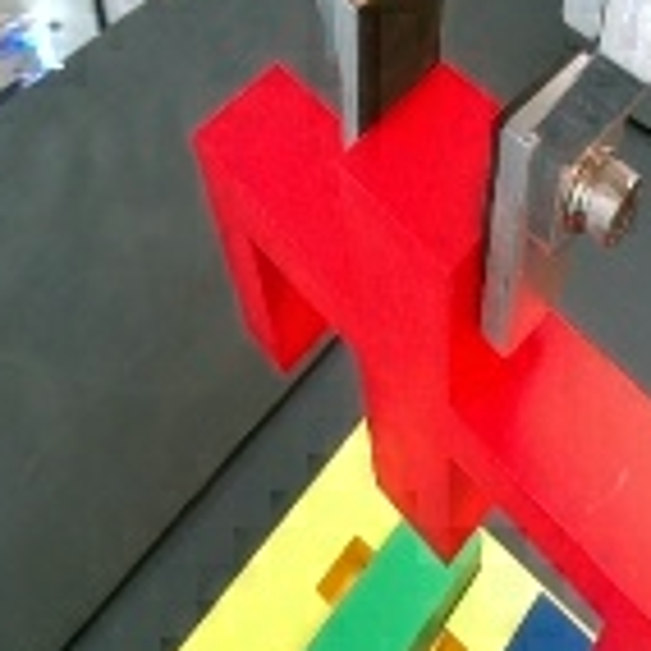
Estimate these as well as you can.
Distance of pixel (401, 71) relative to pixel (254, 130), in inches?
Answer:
roughly 2.7 in
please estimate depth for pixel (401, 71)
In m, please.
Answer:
roughly 0.154 m
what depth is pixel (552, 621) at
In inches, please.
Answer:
roughly 13.0 in
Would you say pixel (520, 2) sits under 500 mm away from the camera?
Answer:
no
